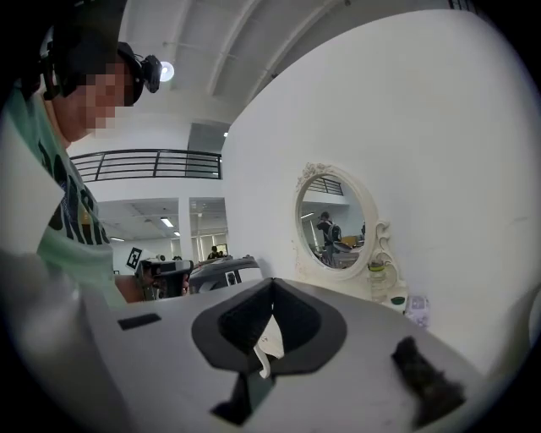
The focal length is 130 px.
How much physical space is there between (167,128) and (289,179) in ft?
13.71

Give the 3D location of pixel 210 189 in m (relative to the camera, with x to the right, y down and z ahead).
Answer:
(-1.438, -0.608, 2.687)

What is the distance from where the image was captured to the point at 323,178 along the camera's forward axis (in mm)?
708

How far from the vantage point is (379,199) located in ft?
1.51

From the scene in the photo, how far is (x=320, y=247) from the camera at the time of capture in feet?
2.55

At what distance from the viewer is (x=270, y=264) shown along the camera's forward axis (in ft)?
4.10

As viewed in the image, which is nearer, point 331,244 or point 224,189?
point 331,244

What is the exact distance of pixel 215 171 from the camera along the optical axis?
3073 mm

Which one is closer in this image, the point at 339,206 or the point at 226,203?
the point at 339,206

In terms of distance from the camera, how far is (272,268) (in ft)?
3.98

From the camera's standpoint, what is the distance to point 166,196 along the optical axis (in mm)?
2172

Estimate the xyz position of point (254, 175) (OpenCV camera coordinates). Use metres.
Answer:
(-0.218, -0.481, 1.440)

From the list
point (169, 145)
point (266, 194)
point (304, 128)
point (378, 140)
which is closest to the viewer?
point (378, 140)

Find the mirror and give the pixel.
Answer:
(331, 223)

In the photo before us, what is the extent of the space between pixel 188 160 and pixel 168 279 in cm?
351.4

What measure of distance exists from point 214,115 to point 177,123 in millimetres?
1197

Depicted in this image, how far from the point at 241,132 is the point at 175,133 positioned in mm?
2603

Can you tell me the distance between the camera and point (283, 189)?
1015mm
